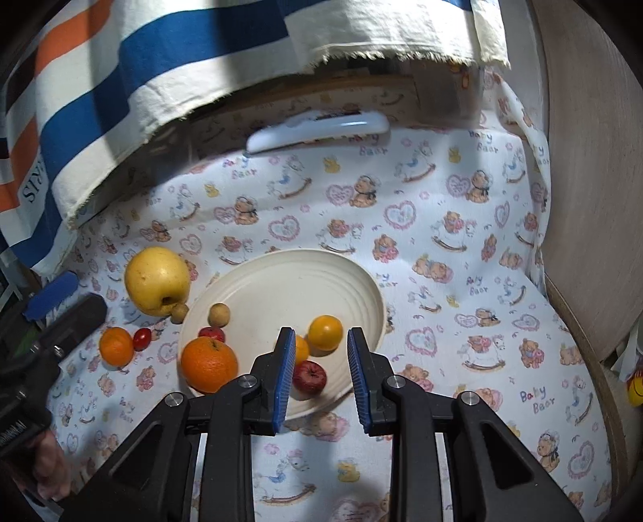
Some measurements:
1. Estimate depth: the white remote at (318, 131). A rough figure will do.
around 20 centimetres
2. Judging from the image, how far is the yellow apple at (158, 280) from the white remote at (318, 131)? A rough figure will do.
around 23 centimetres
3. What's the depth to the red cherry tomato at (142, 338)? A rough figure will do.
around 23 centimetres
